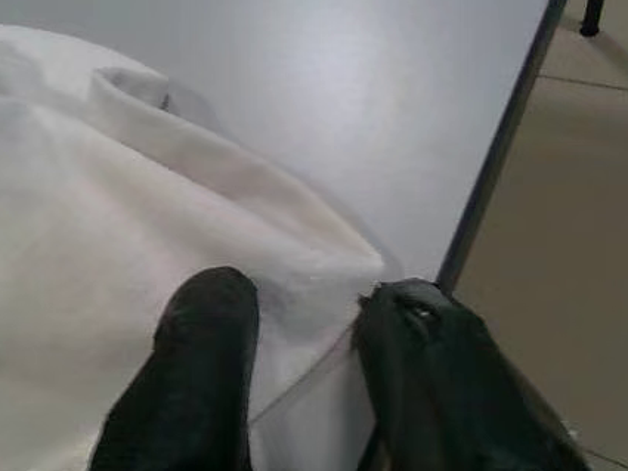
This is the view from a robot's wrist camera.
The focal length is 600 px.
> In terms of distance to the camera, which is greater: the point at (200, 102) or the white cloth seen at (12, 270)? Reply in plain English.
In terms of distance to the camera, between the point at (200, 102) and the white cloth seen at (12, 270) the larger belongs to the point at (200, 102).
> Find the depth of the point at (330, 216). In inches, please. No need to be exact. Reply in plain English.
The depth of the point at (330, 216) is 4 in.
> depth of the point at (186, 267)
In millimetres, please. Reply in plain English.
The point at (186, 267) lies at roughly 108 mm from the camera.
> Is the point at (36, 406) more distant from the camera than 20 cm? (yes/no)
no
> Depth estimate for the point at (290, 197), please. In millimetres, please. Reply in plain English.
From the lens, the point at (290, 197) is about 115 mm away.
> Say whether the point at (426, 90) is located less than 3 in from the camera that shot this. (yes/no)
no
